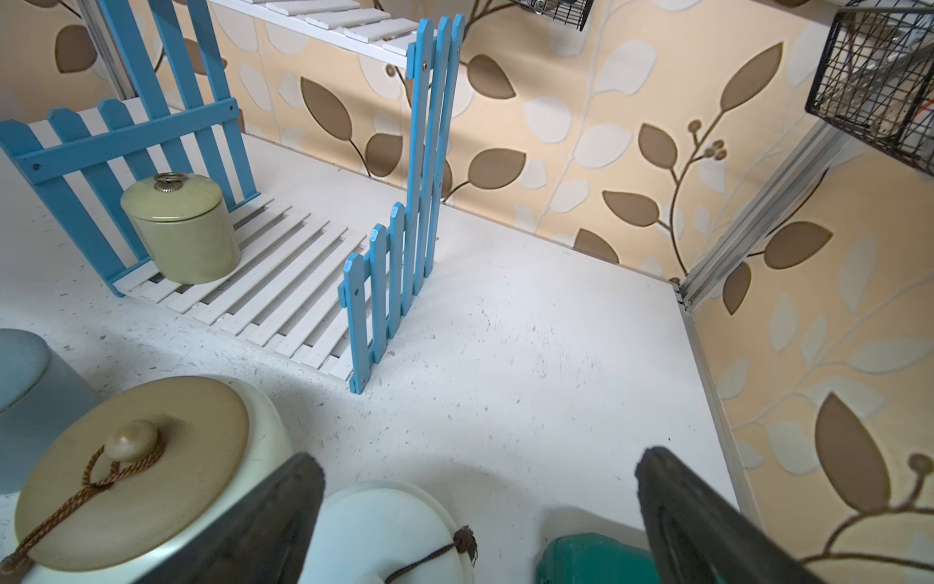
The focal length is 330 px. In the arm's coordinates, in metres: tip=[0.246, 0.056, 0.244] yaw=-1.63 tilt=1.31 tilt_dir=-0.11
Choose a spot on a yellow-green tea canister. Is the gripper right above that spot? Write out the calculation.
Yellow-green tea canister: pixel (181, 227)
Going straight down, the gripper lands at: (430, 566)
Offset right in the picture ~ -0.273 m
Offset up in the picture ~ 0.236 m
Picture right, in the arm's axes = (cos(yaw), sin(yaw)) = (cos(-1.63), sin(-1.63)) = (-0.059, -0.998)
Picture up, in the arm's axes = (-sin(yaw), cos(yaw)) = (0.998, -0.059)
Move = offset right * picture right + offset up * picture up = -0.273 * (-0.059, -0.998) + 0.236 * (0.998, -0.059) = (0.252, 0.259) m
Goal = tip + move = (0.246, 0.056) + (0.252, 0.259) = (0.498, 0.315) m
Distance to move = sqrt(0.252**2 + 0.259**2) = 0.361 m
Lined up (within 0.02 m)? 0.361 >= 0.02, so no
